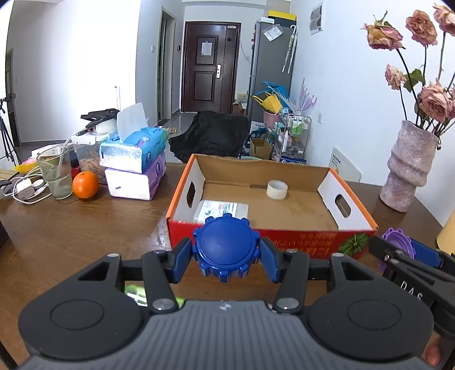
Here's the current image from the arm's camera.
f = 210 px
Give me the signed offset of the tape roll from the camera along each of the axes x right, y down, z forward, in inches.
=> (4.5, 0.0, 18.7)
